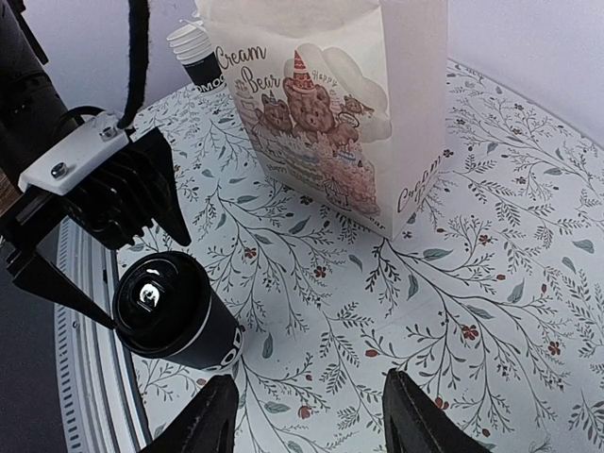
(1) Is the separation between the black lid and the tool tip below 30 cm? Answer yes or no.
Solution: yes
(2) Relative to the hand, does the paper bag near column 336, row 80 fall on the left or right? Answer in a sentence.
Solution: To reach the paper bag, the hand has to go right.
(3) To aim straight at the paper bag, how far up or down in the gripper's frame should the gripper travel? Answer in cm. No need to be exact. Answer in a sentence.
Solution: On the wrist cam picture, the paper bag is away from where the fingers aim, vertically, by 9 cm up.
